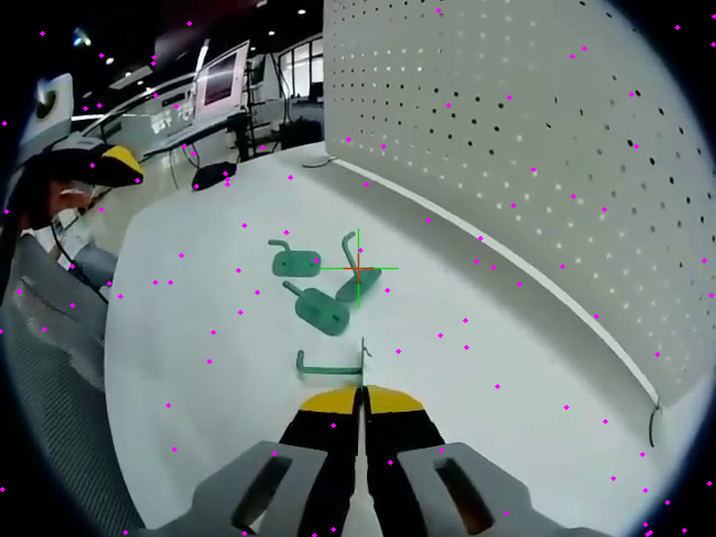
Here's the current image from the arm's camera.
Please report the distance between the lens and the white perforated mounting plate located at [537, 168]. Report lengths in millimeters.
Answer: 154 mm
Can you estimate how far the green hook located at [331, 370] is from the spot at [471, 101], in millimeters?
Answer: 268 mm
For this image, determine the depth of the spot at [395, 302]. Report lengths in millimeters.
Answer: 184 mm
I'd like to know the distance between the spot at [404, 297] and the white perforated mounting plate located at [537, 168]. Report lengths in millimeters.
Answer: 174 mm
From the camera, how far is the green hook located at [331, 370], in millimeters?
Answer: 138 mm
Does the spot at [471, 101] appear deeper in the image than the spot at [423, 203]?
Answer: nope
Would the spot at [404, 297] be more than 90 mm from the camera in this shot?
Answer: yep
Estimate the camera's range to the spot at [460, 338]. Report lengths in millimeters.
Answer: 161 mm
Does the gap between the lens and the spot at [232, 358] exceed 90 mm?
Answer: yep
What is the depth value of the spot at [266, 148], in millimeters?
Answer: 3204 mm
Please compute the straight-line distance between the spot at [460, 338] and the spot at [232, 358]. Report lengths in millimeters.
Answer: 167 mm
